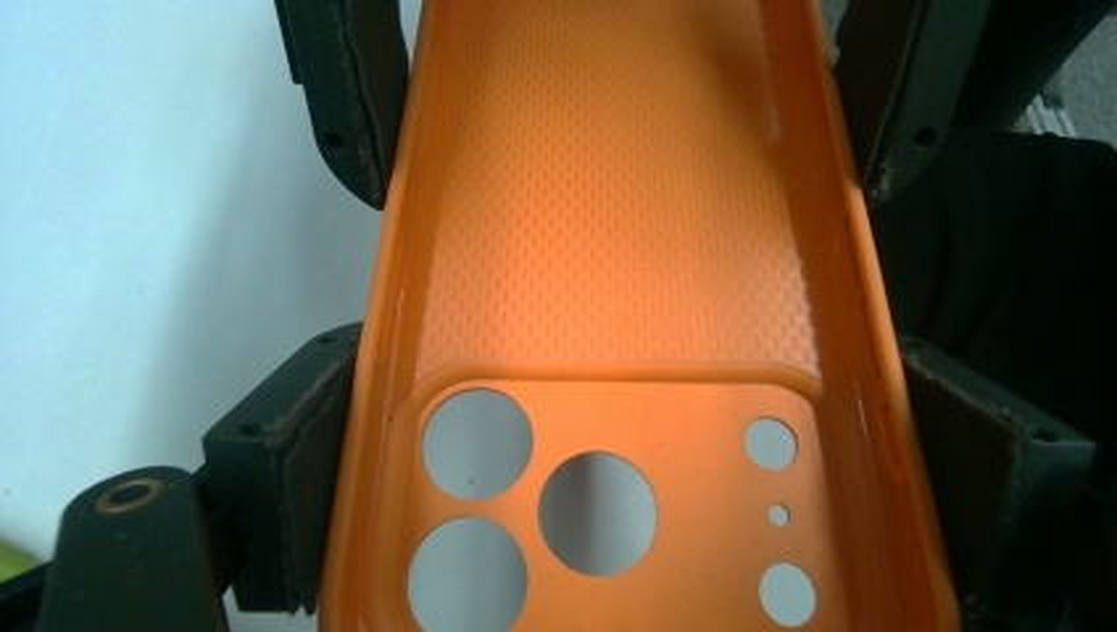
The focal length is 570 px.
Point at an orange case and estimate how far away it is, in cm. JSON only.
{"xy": [630, 277], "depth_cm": 8.8}
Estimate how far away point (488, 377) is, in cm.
8.1
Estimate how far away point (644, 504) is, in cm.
16.4
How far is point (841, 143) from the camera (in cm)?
8.6
